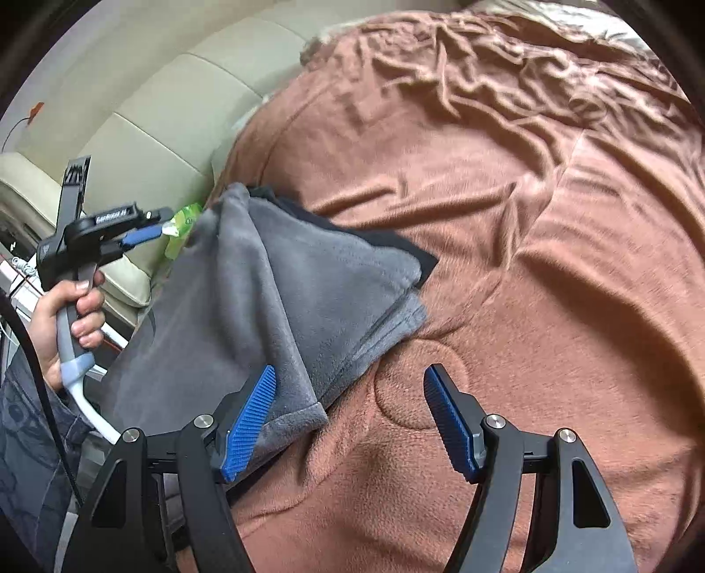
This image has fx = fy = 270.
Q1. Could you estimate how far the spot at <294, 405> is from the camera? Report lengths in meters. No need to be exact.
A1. 0.13 meters

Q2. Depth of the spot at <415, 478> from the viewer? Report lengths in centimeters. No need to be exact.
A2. 13 centimeters

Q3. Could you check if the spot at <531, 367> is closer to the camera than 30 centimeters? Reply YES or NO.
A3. YES

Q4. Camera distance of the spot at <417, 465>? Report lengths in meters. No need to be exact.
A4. 0.14 meters

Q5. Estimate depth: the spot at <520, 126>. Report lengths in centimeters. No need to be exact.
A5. 23 centimeters

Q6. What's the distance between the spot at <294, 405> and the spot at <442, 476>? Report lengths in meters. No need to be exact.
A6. 0.09 meters

